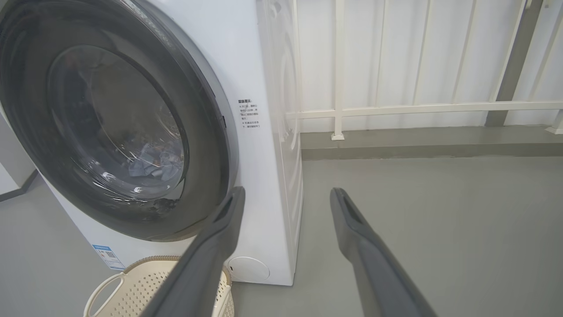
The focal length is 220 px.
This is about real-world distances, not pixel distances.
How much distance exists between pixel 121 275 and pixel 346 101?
127.1 centimetres

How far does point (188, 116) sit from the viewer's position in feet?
1.057

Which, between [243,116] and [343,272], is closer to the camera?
[243,116]

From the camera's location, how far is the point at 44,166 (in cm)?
44.8

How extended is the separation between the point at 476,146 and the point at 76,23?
1498 mm

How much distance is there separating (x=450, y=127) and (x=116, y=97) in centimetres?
159.7

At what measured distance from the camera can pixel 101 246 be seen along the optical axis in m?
0.621

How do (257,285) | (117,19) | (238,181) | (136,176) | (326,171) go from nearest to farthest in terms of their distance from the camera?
(117,19) < (238,181) < (136,176) < (257,285) < (326,171)

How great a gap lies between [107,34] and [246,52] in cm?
19.4

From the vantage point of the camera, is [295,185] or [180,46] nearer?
[180,46]

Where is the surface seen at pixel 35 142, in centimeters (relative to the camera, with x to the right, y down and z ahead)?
(-50.4, -6.9, 43.0)

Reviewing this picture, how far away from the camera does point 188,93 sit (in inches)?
11.70

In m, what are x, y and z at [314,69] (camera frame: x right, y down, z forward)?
(0.198, -0.594, 1.217)

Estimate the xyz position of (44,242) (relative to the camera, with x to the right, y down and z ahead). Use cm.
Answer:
(-97.3, 27.9, 86.2)

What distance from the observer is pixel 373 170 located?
1082mm

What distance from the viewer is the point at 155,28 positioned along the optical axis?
0.261m

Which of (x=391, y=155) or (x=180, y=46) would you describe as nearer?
(x=180, y=46)

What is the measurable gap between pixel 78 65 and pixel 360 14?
1.189 metres

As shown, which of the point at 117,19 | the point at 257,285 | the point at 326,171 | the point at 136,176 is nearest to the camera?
the point at 117,19

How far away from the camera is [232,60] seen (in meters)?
0.313

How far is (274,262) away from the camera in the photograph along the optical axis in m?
0.532

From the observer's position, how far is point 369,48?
1119mm

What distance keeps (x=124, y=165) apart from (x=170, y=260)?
0.848 feet
